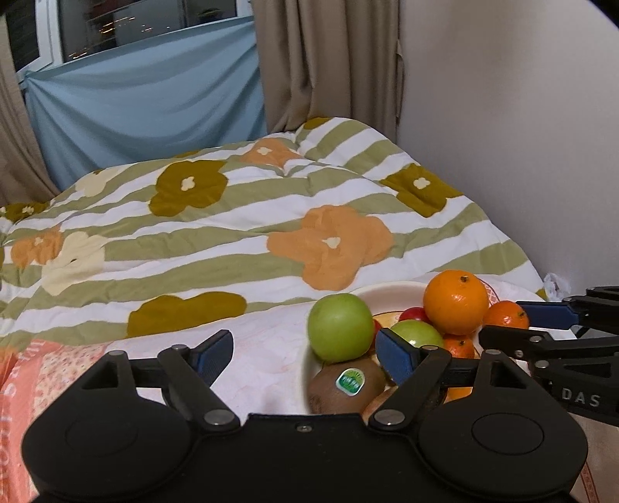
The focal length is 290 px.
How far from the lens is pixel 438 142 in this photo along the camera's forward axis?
1.019m

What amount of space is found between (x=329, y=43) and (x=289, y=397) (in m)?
1.162

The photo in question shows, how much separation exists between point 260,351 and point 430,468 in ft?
0.764

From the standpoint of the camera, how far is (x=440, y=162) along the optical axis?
1.054 meters

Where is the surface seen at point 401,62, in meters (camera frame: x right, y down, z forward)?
(0.429, -0.917, 0.986)

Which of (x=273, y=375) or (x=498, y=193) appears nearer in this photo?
(x=273, y=375)

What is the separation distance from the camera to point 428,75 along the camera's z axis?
2.954 ft

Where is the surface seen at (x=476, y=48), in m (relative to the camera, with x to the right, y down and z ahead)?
(0.577, -0.741, 0.623)

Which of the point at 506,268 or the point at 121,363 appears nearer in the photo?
the point at 121,363

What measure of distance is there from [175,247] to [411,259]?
1.785 ft

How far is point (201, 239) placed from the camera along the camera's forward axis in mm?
654

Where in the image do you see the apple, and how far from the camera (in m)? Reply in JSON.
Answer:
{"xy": [341, 328], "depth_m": 0.208}

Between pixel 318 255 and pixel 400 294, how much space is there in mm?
350

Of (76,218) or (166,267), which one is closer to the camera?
(166,267)

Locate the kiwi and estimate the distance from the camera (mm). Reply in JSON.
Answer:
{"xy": [344, 387], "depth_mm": 192}

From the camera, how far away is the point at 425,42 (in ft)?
2.689

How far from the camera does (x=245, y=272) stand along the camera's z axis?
0.576 m

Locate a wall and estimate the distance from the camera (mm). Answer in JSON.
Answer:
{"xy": [522, 136], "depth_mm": 622}

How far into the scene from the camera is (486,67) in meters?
0.632

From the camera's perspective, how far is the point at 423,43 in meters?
0.832
